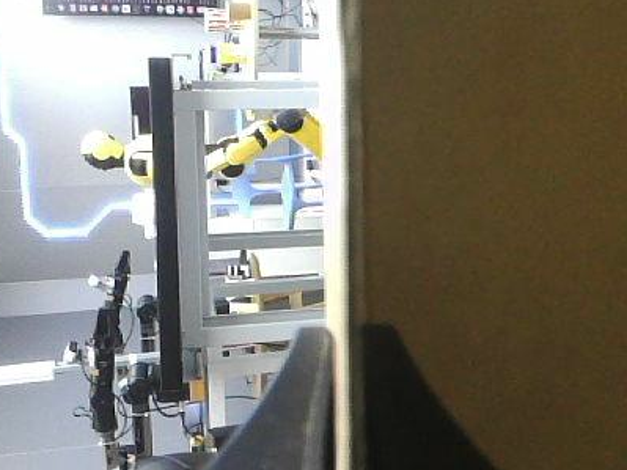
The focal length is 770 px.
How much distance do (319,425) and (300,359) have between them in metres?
0.02

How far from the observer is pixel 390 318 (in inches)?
5.86

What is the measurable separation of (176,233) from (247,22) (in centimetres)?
240.3

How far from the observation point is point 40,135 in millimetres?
5044

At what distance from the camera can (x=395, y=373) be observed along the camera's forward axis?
10.0 centimetres

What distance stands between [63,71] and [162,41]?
2.109 feet

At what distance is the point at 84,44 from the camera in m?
4.92

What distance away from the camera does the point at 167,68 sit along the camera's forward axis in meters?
1.35

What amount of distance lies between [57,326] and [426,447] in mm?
5456

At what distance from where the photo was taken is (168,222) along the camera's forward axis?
142.0 centimetres

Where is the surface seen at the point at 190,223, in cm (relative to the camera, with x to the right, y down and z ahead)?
(-22.4, -2.1, 143.4)

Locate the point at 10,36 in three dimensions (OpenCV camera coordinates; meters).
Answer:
(-1.870, -1.230, 4.849)

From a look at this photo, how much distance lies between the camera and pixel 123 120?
16.667 feet

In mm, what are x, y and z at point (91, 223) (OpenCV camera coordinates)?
(-1465, -78, 5243)

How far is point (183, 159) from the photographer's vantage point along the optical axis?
139.3 centimetres

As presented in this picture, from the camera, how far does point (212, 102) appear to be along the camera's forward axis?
4.556ft
